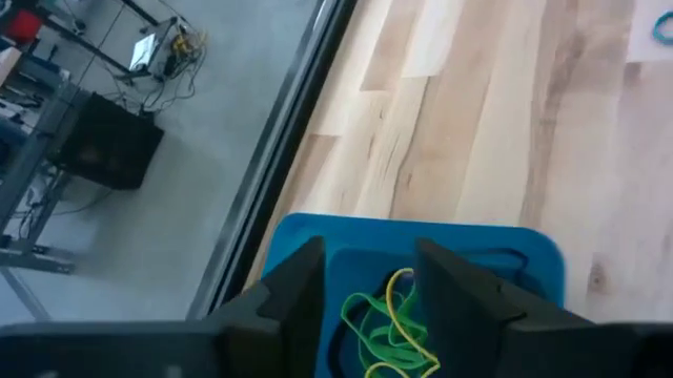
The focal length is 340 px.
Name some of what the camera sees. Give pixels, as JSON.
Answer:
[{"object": "bin", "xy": [422, 231]}]

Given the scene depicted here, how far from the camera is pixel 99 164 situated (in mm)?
2053

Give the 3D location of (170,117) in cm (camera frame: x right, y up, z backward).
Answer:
(-118.7, 53.0, -238.5)

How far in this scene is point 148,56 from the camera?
251.5 cm

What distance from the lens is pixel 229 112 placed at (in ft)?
6.637

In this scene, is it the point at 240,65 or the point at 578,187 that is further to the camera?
the point at 240,65

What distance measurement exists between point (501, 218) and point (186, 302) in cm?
169.3

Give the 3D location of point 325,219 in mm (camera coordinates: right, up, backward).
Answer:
(-10, -20, -243)

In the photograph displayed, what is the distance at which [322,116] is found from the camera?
37.7 cm

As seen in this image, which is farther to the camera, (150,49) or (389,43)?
(150,49)

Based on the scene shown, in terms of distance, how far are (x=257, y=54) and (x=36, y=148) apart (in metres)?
1.465

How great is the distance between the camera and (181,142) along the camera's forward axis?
86.07 inches

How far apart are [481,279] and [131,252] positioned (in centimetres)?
235.6

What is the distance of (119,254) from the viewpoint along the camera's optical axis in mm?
2085

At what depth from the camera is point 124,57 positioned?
2.862m

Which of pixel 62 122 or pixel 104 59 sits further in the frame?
pixel 104 59

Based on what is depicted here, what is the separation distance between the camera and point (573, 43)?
260 millimetres

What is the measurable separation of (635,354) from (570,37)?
0.999 feet
